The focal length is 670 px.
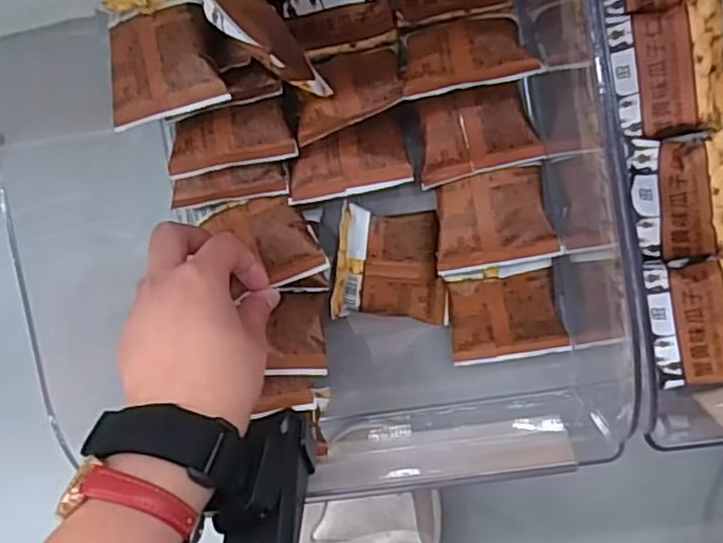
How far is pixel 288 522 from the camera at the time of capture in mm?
297

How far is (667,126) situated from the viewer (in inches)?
13.00

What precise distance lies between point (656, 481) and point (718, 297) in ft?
0.447

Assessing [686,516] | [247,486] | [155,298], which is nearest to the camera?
[247,486]

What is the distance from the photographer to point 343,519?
40.1cm

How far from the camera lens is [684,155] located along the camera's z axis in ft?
1.060

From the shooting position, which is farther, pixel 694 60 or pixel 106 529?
pixel 694 60

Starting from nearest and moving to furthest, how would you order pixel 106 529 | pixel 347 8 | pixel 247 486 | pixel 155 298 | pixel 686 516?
pixel 106 529
pixel 247 486
pixel 155 298
pixel 347 8
pixel 686 516

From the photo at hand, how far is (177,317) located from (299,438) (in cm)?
8.1

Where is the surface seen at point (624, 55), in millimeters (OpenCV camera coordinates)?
(133, -109, 335)

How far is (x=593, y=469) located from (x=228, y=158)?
282 millimetres

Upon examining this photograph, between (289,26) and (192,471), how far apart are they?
0.230m

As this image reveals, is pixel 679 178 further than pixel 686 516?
No

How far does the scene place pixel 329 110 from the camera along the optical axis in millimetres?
359

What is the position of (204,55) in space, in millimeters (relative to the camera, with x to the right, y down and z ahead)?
(-80, -110, 345)

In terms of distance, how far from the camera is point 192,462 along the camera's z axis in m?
0.274

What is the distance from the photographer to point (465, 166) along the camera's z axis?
38.0 cm

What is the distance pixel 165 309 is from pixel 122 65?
0.144 m

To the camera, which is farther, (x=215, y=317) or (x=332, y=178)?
(x=332, y=178)

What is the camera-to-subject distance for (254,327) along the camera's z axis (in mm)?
344

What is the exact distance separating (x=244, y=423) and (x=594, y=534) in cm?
24.5

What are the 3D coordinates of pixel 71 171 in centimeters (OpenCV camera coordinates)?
(-17.8, -6.2, 42.0)

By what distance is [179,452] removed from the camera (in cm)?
27.6
